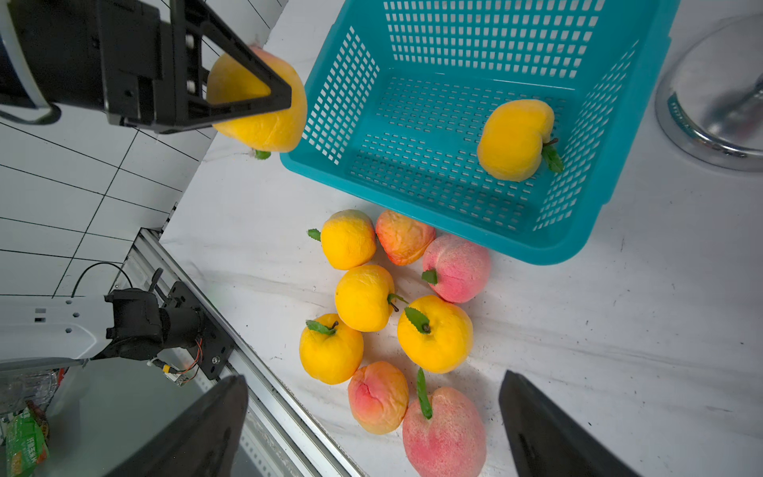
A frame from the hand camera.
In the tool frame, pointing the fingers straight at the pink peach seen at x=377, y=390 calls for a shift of 0.4 cm to the right and 17.3 cm down.
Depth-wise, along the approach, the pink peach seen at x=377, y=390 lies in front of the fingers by 12.4 cm.
